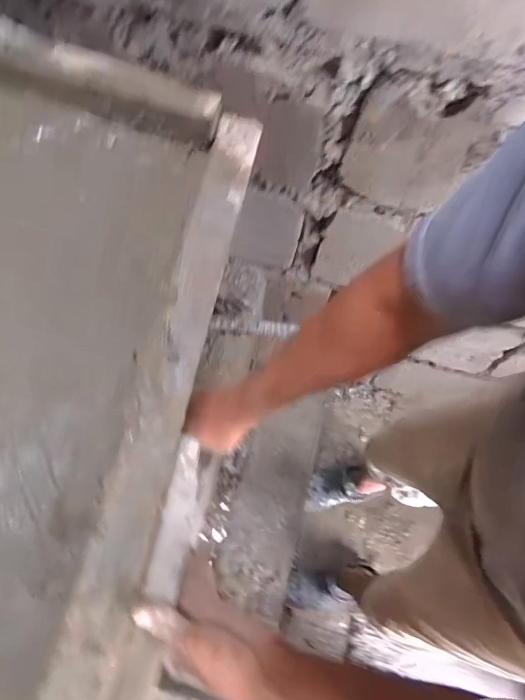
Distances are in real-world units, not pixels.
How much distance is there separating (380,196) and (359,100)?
170 millimetres

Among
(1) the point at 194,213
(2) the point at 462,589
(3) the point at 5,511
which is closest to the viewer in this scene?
(3) the point at 5,511

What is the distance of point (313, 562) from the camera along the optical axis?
109.8 centimetres

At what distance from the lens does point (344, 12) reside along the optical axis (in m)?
0.587

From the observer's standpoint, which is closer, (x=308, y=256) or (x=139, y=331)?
(x=139, y=331)

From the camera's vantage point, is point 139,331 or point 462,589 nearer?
point 139,331

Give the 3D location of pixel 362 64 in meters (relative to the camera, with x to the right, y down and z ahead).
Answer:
(0.118, -0.346, 0.635)

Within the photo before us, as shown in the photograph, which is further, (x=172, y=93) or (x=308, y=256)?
(x=308, y=256)

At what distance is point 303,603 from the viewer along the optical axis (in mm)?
1080

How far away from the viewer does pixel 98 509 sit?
34.9 centimetres

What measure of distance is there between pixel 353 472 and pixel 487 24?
100.9cm

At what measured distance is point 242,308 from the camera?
98.2cm

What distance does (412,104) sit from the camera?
2.189 feet

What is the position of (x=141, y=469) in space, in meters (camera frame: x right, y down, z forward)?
(-0.113, 0.114, 0.374)

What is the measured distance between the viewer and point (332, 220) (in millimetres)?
861

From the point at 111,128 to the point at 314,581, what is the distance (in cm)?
106.9

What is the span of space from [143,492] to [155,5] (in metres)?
0.610

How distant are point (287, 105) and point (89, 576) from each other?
673mm

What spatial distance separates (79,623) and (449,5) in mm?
724

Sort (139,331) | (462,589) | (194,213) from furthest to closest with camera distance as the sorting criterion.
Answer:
(462,589), (194,213), (139,331)

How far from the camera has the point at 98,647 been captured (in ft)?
0.972

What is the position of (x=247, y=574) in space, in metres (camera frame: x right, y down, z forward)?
(-0.036, 0.537, 0.935)

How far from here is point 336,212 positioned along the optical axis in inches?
33.24
